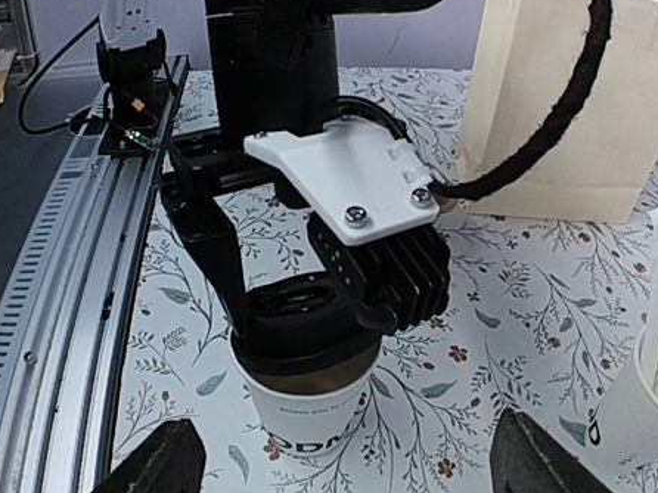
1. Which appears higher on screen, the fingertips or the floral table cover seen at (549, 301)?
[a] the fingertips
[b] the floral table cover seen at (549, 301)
b
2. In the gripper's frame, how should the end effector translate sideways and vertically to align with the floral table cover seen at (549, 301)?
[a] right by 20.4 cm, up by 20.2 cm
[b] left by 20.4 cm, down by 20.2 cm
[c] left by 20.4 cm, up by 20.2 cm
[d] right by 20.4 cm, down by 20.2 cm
d
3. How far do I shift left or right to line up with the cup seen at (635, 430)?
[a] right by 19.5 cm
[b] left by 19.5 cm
a
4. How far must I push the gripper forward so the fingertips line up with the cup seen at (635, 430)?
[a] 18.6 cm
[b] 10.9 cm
b
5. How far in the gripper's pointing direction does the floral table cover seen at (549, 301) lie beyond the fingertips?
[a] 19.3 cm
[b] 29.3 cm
b
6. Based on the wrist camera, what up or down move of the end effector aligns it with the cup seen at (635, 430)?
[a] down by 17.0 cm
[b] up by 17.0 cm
a
